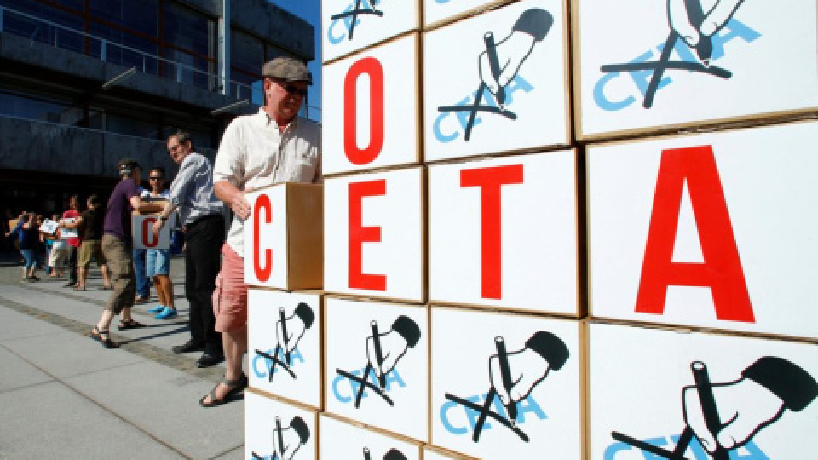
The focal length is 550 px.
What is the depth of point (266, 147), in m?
2.65
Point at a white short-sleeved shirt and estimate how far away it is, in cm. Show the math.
Position in the image: (266, 159)
Edges: (227, 235), (312, 121)
Apparent size = √((312 - 227)² + (235 - 121)²) = 142 px
True size ≈ 68.9 cm
Depth = focal length × true size / apparent size = 550 × 68.9 / 142 = 266.9 cm
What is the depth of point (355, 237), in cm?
181.8
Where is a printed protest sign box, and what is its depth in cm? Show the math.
Position in the image: (505, 232)
Edges: (495, 159), (517, 307)
Apparent size = √((517 - 495)² + (307 - 159)²) = 150 px
True size ≈ 40.6 cm
Depth = focal length × true size / apparent size = 550 × 40.6 / 150 = 148.9 cm
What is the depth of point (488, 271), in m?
1.52
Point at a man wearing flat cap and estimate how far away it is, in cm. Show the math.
Position in the image: (247, 171)
Edges: (210, 406), (288, 58)
Apparent size = √((288 - 210)² + (406 - 58)²) = 357 px
True size ≈ 172.3 cm
Depth = focal length × true size / apparent size = 550 × 172.3 / 357 = 265.4 cm
